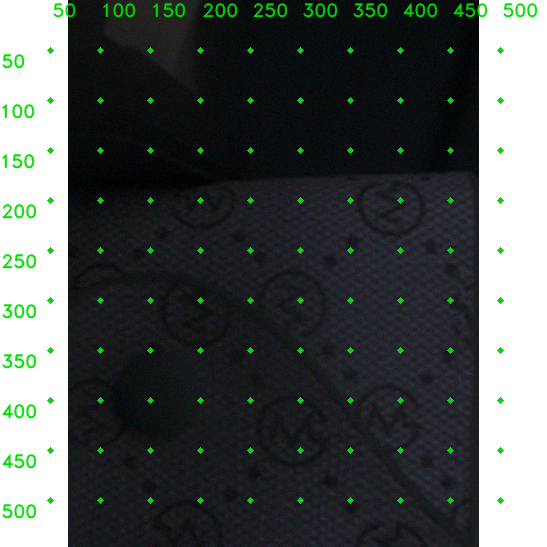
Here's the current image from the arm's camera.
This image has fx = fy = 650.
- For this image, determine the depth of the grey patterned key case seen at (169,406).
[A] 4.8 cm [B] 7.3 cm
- [B] 7.3 cm
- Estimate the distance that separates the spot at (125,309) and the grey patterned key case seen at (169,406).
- 1.3 cm.
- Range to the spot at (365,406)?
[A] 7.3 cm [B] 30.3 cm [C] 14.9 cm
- [A] 7.3 cm
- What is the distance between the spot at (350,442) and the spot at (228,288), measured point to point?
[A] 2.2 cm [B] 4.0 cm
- [A] 2.2 cm
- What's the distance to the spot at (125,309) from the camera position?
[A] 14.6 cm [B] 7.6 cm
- [B] 7.6 cm
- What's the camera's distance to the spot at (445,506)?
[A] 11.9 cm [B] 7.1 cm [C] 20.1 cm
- [B] 7.1 cm
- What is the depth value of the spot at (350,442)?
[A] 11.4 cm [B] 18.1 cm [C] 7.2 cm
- [C] 7.2 cm
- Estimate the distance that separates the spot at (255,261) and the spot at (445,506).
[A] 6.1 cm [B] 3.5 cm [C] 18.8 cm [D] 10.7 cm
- [B] 3.5 cm
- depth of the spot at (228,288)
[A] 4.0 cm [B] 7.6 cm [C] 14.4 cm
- [B] 7.6 cm
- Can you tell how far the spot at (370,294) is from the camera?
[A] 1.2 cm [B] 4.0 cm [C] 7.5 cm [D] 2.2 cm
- [C] 7.5 cm
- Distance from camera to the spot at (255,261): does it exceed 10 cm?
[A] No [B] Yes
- [A] No
